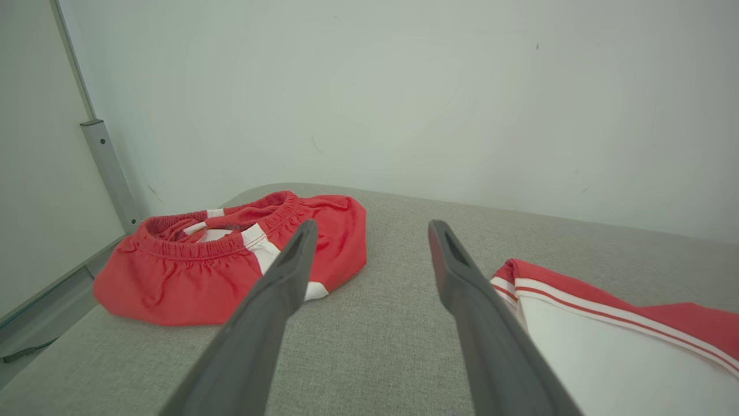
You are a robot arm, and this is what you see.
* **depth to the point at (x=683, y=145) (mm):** 467
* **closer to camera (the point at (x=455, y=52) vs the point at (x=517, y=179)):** point at (x=455, y=52)
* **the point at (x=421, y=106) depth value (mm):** 504
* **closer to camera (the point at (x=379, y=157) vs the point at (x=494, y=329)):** point at (x=494, y=329)
